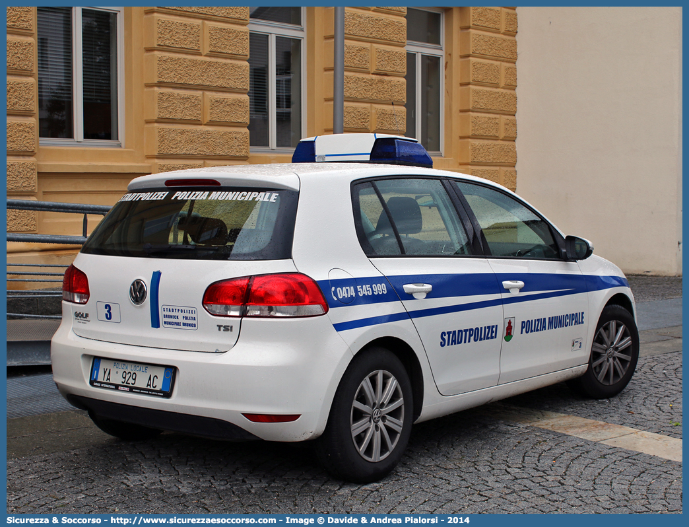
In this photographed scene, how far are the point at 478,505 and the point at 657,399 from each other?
2650 millimetres

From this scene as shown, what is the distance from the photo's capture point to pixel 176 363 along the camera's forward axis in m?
3.58

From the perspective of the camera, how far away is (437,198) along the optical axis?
455 centimetres

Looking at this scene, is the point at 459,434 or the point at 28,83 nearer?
the point at 459,434

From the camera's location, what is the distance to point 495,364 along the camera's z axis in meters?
4.56

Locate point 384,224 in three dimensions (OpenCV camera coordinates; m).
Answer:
(0.21, -0.20, 4.10)

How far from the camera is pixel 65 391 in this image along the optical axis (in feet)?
13.2

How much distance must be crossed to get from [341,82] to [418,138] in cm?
635

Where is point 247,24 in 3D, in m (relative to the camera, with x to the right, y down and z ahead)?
(-1.39, -3.44, 11.38)

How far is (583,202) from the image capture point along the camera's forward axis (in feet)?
49.9

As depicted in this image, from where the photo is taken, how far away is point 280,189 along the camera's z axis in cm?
373

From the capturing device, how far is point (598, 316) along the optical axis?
17.8 feet

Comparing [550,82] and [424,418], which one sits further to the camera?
[550,82]

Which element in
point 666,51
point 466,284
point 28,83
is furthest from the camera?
point 666,51

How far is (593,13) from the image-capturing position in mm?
14836

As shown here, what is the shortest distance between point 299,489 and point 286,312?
91 cm

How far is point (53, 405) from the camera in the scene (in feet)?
17.5

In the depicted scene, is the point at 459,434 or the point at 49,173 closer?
the point at 459,434

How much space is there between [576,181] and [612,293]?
402 inches

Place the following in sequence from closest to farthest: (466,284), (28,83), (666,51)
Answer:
(466,284)
(28,83)
(666,51)

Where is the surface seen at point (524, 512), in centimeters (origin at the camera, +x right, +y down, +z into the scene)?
(80, 110, 350)

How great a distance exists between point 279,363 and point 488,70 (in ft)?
41.0

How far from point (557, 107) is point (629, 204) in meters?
2.38
